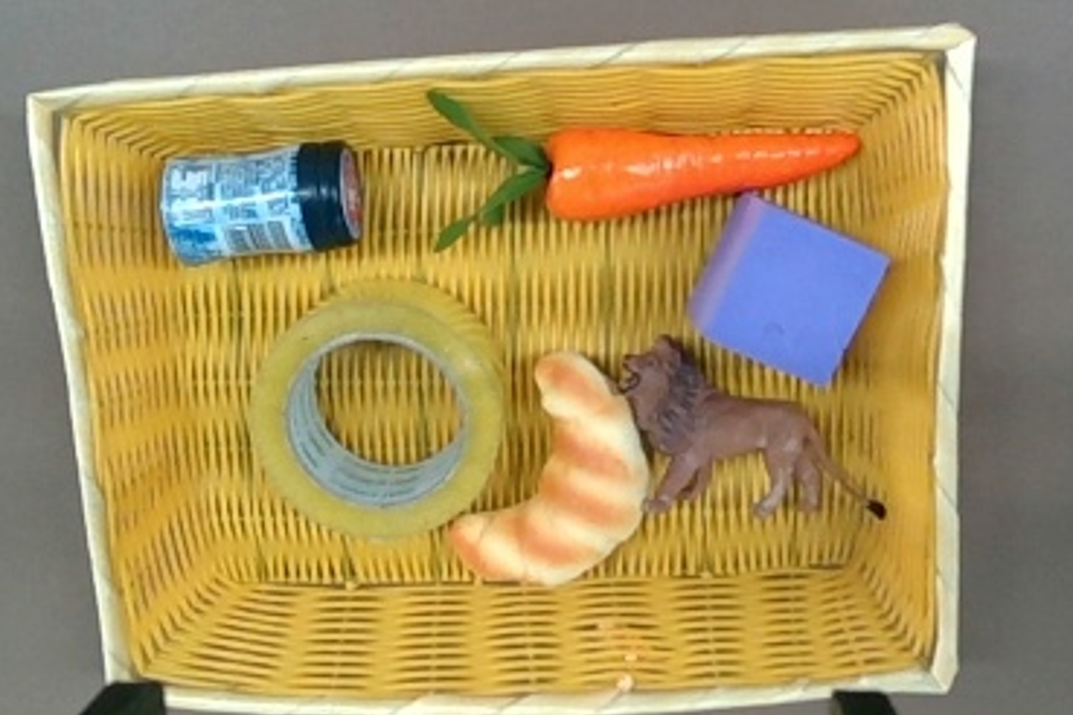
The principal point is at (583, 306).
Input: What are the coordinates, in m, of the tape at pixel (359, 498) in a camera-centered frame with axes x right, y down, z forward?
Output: (-0.102, 0.087, 0.511)
